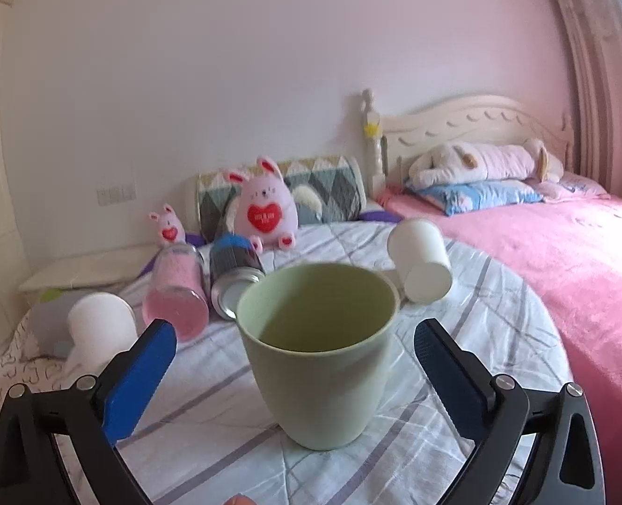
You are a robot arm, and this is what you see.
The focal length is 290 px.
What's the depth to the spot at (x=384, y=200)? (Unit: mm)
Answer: 1283
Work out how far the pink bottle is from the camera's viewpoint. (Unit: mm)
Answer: 250
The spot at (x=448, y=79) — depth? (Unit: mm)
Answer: 1205
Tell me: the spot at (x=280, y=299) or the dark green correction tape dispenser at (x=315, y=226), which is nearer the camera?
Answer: Not in frame
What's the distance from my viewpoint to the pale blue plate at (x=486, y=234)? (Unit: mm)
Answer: Pale blue plate not visible
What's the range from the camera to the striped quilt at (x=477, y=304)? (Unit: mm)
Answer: 266
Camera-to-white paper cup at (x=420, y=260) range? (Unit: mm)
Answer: 274
